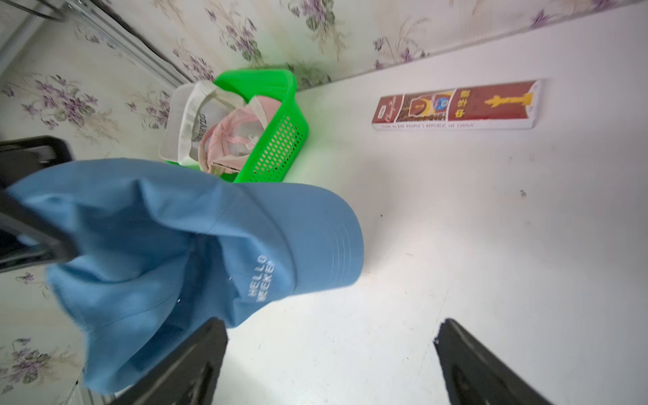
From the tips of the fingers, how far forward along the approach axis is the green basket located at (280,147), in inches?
13.1
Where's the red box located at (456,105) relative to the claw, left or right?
right
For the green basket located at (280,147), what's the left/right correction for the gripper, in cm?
left by 8.3
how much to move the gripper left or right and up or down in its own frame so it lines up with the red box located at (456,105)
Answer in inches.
right by 6.4, then up by 2.4
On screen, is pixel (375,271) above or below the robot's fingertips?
above
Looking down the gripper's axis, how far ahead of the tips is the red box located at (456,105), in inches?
9.7
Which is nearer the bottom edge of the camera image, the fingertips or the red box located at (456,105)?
the fingertips
